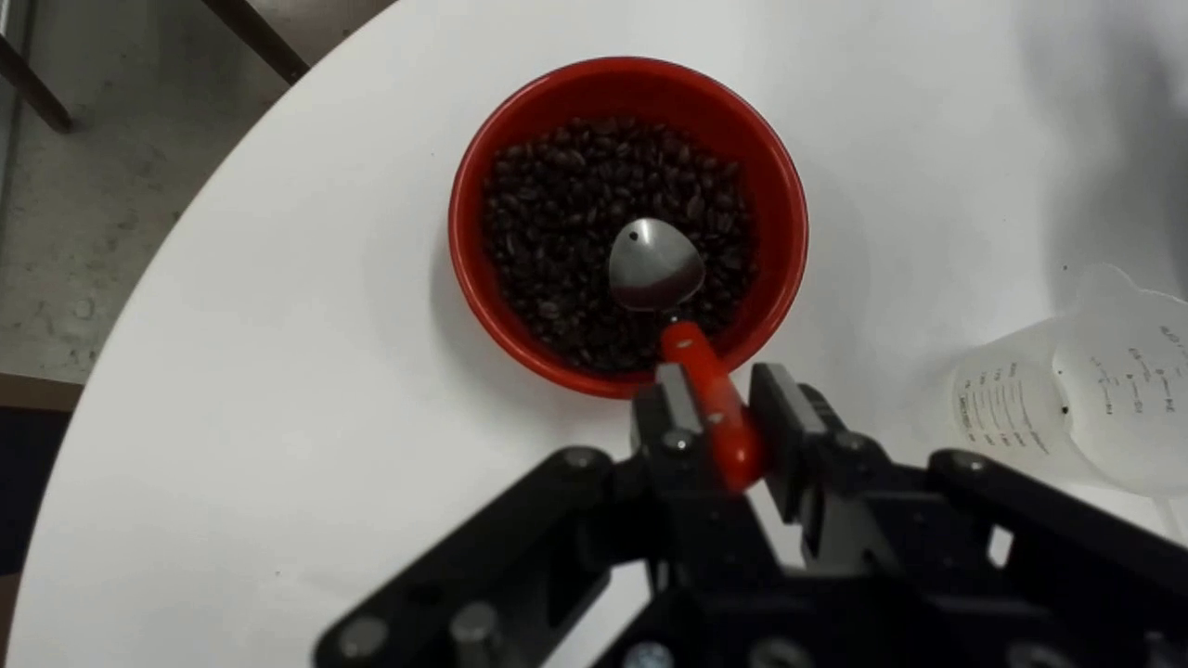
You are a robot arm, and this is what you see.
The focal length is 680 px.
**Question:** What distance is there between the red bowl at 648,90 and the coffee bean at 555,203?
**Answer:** 71mm

